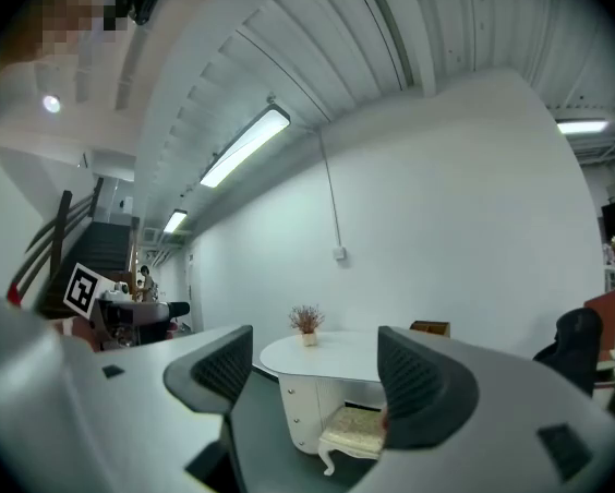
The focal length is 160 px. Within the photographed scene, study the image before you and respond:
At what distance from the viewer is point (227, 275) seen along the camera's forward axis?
2.228 m

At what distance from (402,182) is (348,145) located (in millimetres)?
589

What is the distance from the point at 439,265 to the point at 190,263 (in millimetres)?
4340

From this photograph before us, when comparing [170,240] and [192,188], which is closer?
[192,188]

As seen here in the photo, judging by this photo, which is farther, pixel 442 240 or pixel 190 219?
pixel 190 219

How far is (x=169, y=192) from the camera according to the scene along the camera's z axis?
81.15 inches

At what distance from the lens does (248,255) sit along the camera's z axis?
194.6 centimetres

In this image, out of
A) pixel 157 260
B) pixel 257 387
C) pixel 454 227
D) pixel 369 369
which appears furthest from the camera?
pixel 157 260

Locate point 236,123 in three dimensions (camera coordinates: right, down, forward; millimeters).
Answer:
(-678, -1158, 1262)

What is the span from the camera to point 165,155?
53.47 inches

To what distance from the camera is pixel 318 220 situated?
1382 millimetres

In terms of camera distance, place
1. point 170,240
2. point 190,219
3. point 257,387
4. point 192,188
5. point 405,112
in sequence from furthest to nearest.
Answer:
point 170,240 > point 190,219 > point 192,188 > point 257,387 > point 405,112

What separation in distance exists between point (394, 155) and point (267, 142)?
4.243 feet

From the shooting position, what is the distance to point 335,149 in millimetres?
1333

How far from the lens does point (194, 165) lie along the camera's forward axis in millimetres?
1675

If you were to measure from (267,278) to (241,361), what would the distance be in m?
1.680

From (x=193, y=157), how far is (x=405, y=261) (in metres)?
2.333

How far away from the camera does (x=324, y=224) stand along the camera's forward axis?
1.348 meters

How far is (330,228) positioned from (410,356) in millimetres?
1262

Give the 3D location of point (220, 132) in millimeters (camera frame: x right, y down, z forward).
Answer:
(-861, -1125, 1317)

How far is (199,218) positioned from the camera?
321.4cm

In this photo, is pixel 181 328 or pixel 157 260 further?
pixel 157 260

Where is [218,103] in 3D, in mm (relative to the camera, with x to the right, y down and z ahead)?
(-745, -1193, 1002)
